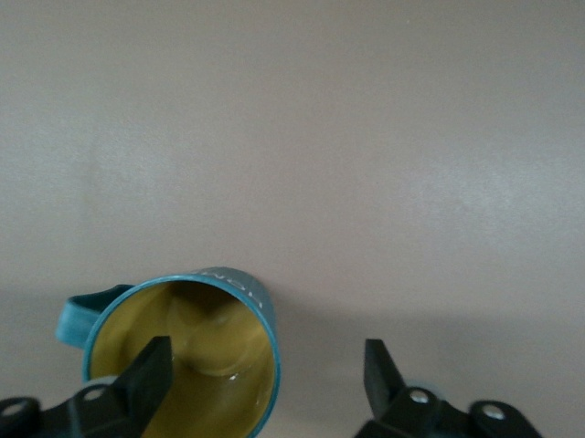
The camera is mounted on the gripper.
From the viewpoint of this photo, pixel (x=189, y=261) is 9 inches away.
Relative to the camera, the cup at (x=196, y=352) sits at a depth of 9 inches.
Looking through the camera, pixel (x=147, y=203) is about 10 inches away.
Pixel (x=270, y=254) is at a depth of 10 inches.
